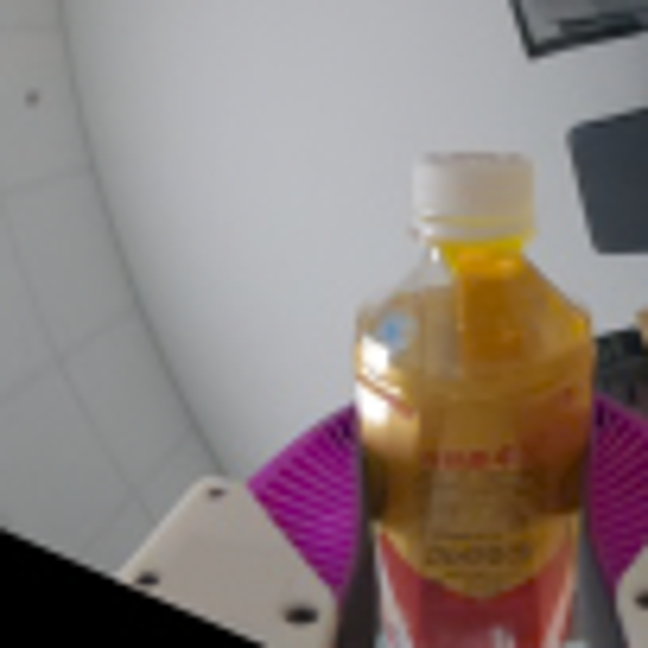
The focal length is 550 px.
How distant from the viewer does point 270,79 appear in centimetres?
157.5

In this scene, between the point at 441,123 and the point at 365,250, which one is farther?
the point at 365,250

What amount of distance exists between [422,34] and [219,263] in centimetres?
102.9

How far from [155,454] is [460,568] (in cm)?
226.1

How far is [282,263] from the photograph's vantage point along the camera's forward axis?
1.835 metres

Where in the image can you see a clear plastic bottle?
(466,397)

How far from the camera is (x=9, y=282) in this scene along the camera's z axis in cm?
169.3

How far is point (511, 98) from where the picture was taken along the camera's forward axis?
53.50 inches

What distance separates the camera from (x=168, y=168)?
1841mm

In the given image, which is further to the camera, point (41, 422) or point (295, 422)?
point (295, 422)

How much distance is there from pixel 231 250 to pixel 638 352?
160.2cm

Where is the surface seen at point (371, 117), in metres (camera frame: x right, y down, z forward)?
(0.126, -0.590, 1.519)

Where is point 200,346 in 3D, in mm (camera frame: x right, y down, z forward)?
(-485, 104, 2135)

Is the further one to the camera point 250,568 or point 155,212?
point 155,212

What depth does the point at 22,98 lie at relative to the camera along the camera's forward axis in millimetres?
1702

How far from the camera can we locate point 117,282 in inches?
83.78

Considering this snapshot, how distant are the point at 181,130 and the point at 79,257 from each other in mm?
646

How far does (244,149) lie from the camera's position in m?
1.704
